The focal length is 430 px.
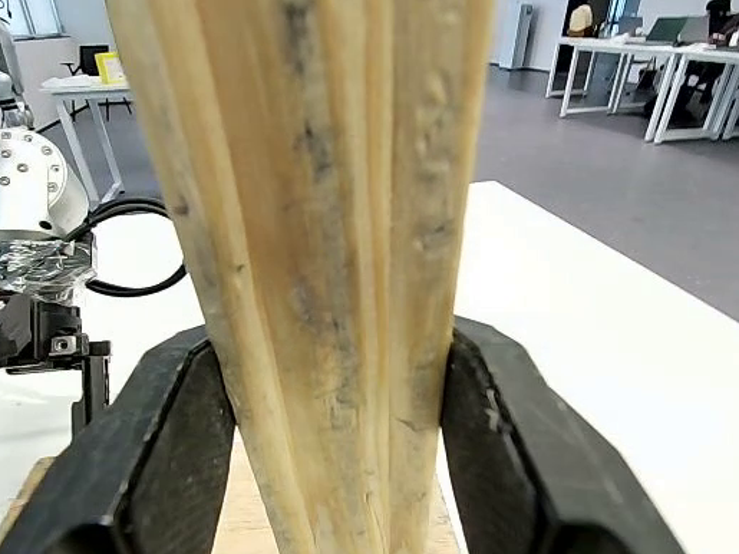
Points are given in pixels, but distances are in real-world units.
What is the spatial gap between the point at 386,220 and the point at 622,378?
0.339 metres

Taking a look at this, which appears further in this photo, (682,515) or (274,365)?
(682,515)

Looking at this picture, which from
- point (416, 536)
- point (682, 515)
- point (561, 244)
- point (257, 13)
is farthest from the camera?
point (561, 244)

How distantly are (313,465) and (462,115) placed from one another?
6.8 cm

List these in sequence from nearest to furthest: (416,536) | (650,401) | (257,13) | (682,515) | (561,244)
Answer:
(257,13) → (416,536) → (682,515) → (650,401) → (561,244)

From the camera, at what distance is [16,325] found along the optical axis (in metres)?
0.198

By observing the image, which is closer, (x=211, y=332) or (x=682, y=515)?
(x=211, y=332)

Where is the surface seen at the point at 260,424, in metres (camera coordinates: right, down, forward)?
(-0.021, 0.028, 0.080)

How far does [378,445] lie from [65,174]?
0.917 ft

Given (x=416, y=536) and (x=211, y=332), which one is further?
(x=416, y=536)

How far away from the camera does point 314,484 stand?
0.087 m

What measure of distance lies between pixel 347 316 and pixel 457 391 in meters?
0.024

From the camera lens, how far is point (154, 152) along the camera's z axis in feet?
0.198

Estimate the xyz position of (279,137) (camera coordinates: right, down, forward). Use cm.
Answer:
(-1.2, -1.9, 6.0)

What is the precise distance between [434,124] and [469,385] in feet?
0.131

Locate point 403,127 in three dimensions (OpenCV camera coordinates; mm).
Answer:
(5, -21, 62)

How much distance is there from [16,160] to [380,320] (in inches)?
11.21

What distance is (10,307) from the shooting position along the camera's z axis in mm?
200

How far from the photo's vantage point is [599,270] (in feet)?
1.561

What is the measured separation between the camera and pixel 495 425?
6.0cm

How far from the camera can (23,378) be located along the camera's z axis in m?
0.321

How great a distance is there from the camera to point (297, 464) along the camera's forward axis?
0.085 m

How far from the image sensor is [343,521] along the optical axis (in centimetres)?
9.2
